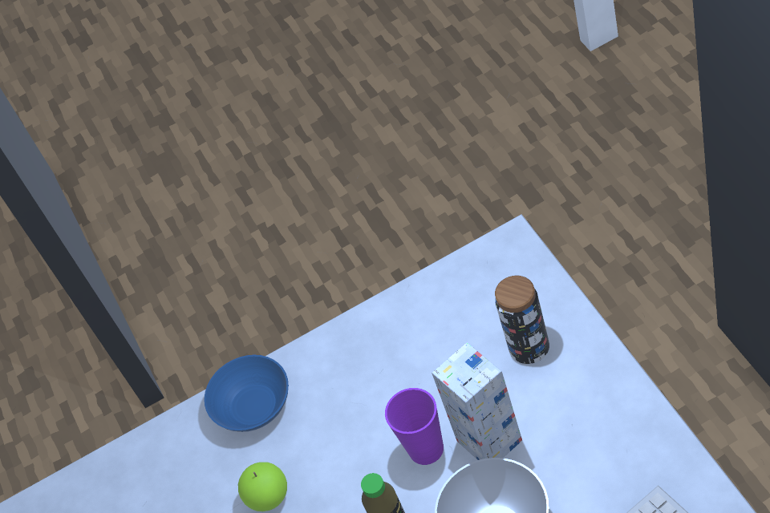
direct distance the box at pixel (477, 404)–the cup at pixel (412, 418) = 0.17 m
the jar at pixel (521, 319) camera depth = 2.05 m
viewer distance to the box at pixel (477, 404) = 1.94 m
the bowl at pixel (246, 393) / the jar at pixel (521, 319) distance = 0.45 m
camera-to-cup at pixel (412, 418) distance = 2.09 m
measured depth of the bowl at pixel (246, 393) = 2.23 m
